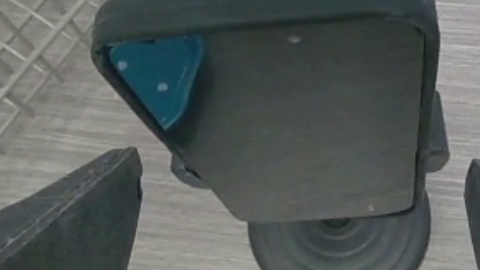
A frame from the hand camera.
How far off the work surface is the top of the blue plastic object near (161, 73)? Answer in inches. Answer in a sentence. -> Measured up from the work surface, the highest point of the blue plastic object near (161, 73) is at 11.1 inches.
